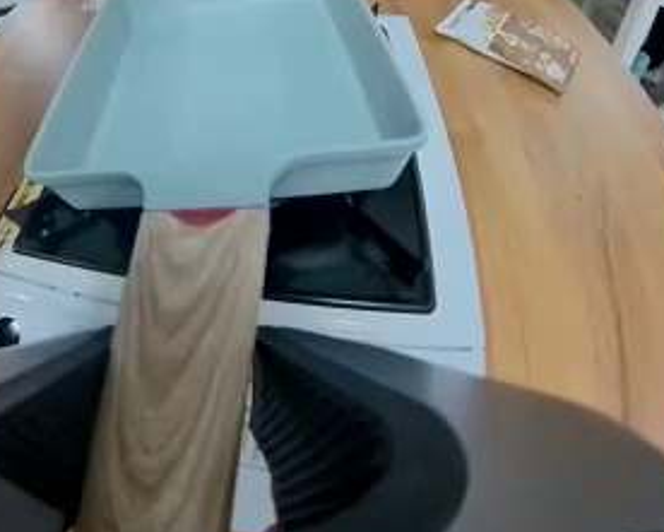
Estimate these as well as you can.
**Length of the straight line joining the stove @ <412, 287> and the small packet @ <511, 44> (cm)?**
About 33.2 centimetres apart.

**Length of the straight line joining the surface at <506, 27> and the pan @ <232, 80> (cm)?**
About 35.3 centimetres apart.

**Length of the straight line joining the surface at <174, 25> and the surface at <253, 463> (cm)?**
About 22.7 centimetres apart.

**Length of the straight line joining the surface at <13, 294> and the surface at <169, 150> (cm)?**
About 11.1 centimetres apart.

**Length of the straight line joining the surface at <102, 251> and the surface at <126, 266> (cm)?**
About 1.7 centimetres apart.

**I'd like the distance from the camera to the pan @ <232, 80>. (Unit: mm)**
149 millimetres, roughly.

